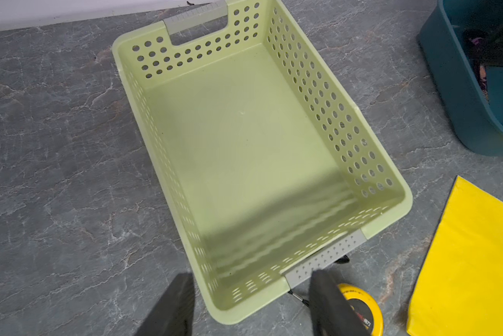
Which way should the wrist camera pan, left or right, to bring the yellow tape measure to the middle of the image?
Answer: right
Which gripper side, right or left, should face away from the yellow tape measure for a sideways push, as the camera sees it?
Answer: left
